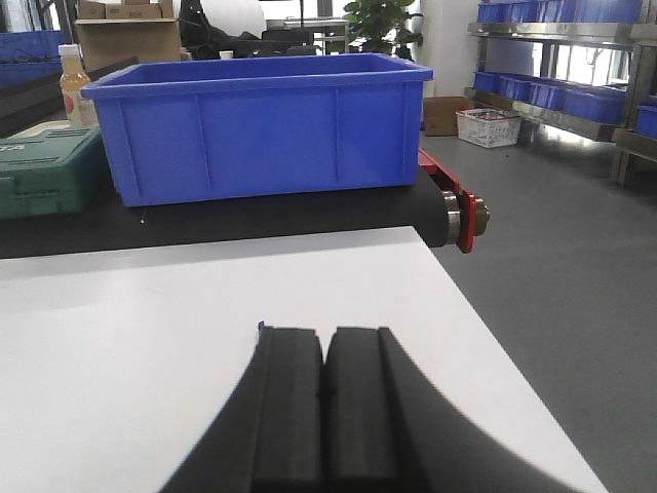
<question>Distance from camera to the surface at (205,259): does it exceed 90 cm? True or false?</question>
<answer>false</answer>
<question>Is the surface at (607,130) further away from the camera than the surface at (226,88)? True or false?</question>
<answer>true</answer>
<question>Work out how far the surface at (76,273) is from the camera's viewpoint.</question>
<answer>~64.4 cm</answer>
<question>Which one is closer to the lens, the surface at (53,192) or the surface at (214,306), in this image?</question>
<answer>the surface at (214,306)</answer>
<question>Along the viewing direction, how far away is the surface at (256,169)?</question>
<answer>~73.6 cm</answer>
